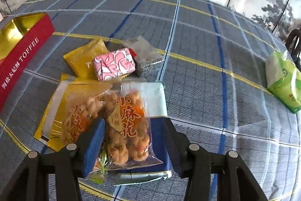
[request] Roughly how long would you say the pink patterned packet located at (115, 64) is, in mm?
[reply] Approximately 50 millimeters
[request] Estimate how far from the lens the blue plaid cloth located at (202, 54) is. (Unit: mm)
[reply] Approximately 217 millimeters
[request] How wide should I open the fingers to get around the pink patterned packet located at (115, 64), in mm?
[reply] Approximately 33 millimeters
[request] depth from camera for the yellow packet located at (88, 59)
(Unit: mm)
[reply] Approximately 185 millimeters
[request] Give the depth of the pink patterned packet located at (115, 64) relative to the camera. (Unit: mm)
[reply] Approximately 160 millimeters
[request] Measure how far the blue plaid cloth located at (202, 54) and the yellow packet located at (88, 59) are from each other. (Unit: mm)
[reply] Approximately 189 millimeters
